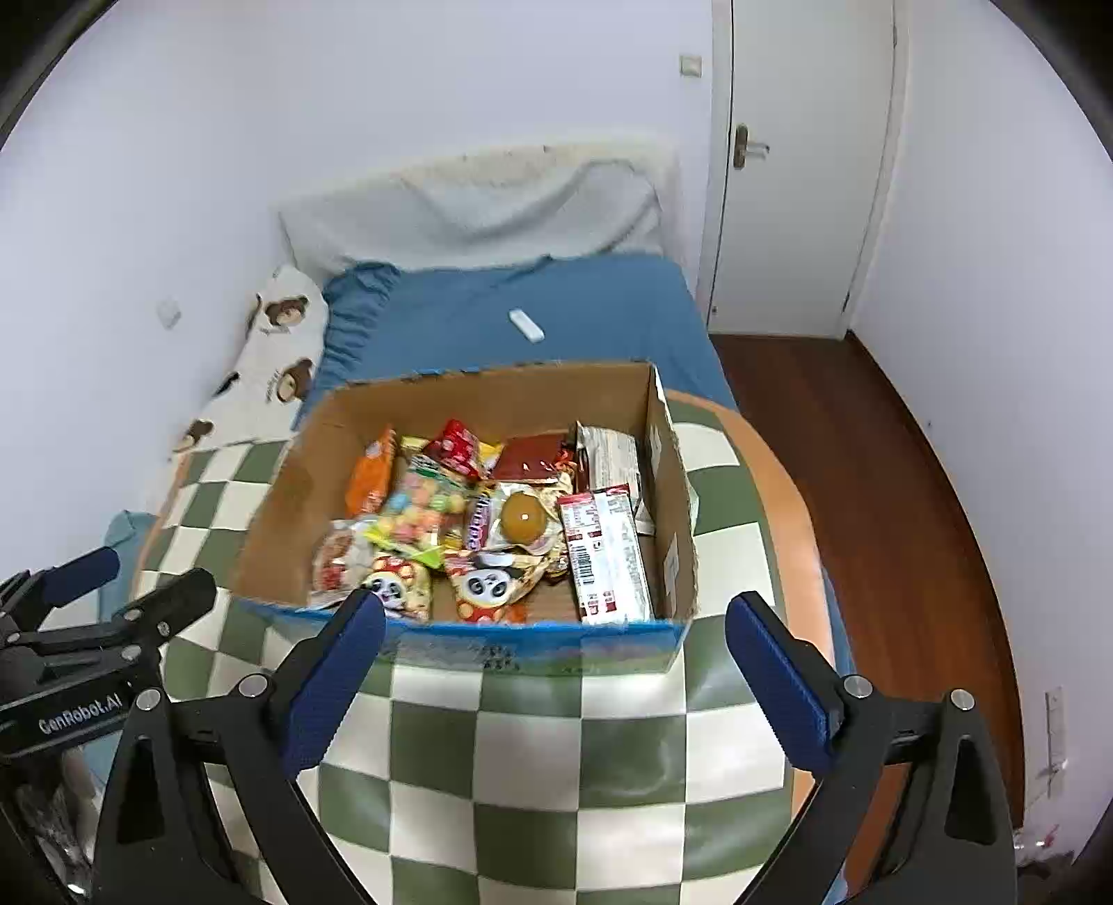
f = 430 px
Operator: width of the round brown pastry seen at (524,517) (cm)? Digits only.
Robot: 3.7
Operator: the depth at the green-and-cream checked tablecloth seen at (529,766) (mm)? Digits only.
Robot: 249
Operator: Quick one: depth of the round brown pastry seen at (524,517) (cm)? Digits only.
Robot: 31.8
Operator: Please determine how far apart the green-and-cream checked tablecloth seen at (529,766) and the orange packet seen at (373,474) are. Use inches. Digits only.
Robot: 11.2
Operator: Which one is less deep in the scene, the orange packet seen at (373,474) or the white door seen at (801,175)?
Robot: orange packet
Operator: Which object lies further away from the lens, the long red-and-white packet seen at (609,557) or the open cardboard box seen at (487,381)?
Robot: open cardboard box
